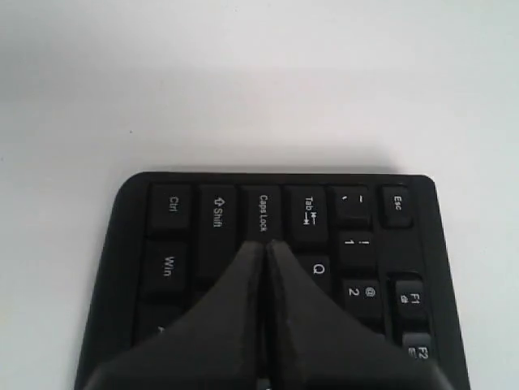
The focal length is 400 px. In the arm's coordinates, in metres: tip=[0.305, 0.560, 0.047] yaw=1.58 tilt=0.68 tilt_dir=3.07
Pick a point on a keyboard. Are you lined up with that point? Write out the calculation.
Keyboard: at (365, 233)
Spot straight below the gripper: (250, 297)
Error right in the image ≈ 0.046 m
Error up in the image ≈ 0.026 m
Image right, in the arm's axes = (cos(yaw), sin(yaw)) = (cos(1.58), sin(1.58)) = (-0.009, 1.000)
Image up, in the arm's axes = (-sin(yaw), cos(yaw)) = (-1.000, -0.009)
Move = error right · image right + error up · image up = 0.046 · (-0.009, 1.000) + 0.026 · (-1.000, -0.009) = (-0.026, 0.046) m
Goal = tip + move = (0.305, 0.560) + (-0.026, 0.046) = (0.279, 0.606) m
Length of the move = √((-0.026)² + 0.046²) = 0.053 m
Lined up (within 0.02 m)? 0.053 ≥ 0.02, so no
